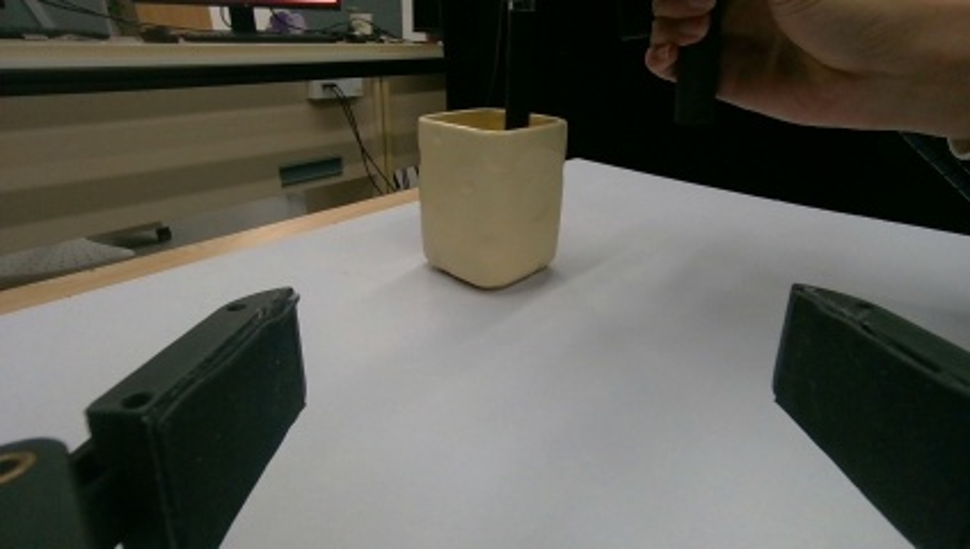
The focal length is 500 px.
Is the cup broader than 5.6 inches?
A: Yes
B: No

B: No

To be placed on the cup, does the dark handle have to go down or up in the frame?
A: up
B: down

B: down

